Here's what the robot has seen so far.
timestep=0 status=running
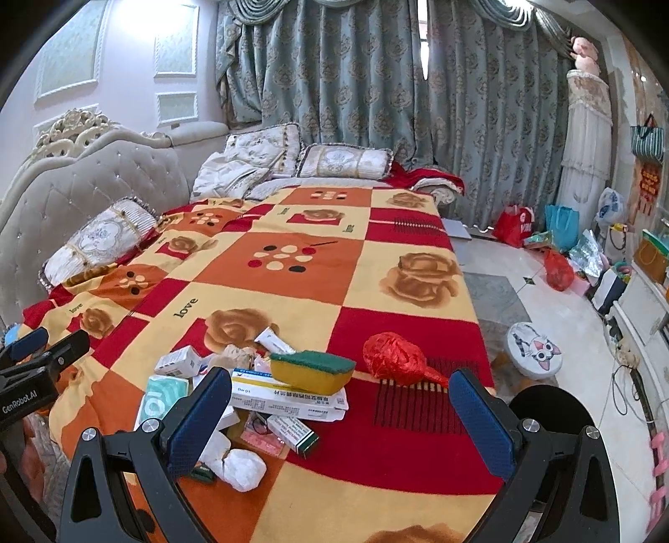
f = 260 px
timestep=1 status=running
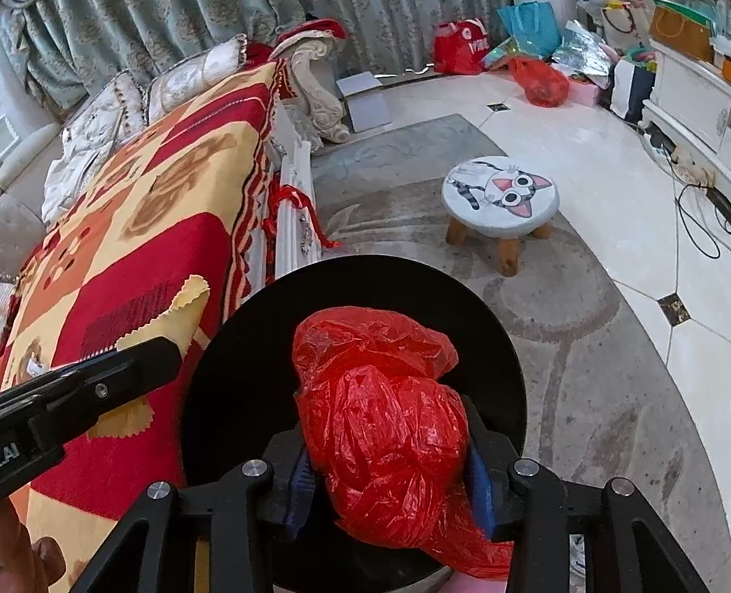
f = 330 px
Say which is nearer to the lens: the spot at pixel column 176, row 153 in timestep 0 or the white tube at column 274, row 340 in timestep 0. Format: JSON {"result": "white tube at column 274, row 340 in timestep 0"}
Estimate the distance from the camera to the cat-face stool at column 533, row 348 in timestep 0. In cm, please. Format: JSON {"result_cm": 71.5}
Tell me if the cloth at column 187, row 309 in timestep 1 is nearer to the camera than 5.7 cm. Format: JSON {"result": false}
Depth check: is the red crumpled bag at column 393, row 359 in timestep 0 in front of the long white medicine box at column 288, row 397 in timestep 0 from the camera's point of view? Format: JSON {"result": false}
